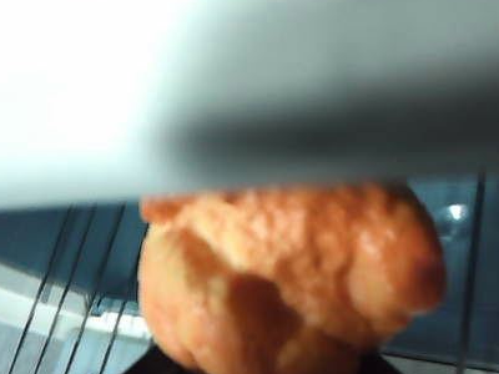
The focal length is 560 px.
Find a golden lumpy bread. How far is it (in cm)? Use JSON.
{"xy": [270, 286], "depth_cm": 8.2}
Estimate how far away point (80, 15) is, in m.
0.066
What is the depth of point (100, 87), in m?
0.066
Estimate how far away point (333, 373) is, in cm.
8.3
